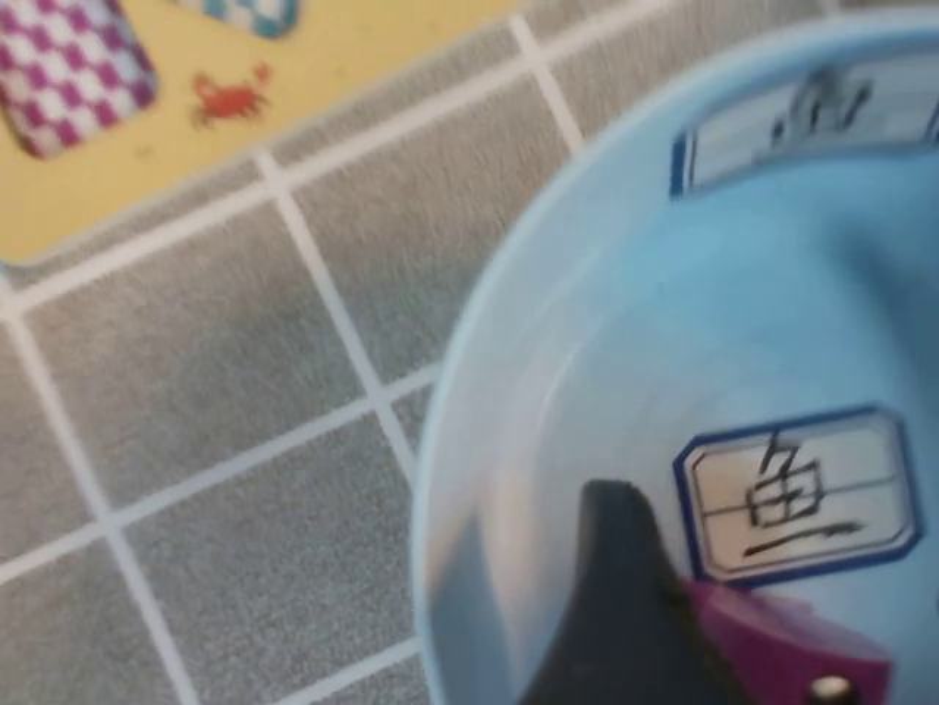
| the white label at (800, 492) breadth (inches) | 1 |
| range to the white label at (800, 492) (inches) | 6 |
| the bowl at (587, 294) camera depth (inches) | 5 |
